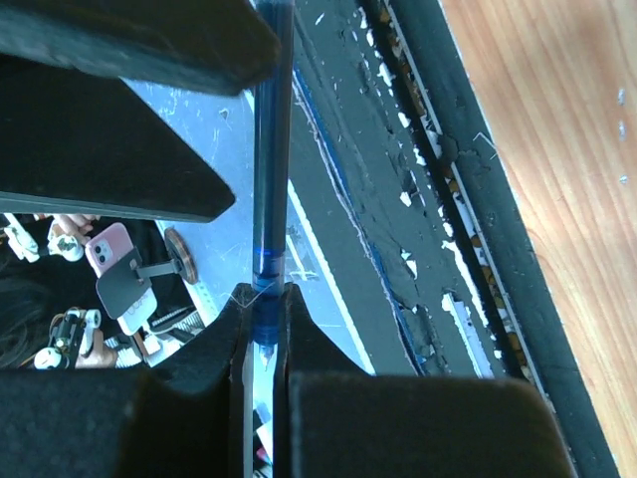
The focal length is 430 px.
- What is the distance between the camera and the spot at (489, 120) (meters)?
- 0.176 m
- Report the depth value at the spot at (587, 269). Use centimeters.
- 17.2 cm
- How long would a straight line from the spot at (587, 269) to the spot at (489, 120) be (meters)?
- 0.069 m
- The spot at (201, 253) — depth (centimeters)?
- 55.3 cm
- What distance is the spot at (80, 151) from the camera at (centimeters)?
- 11.4 cm
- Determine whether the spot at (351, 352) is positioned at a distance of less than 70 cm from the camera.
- yes
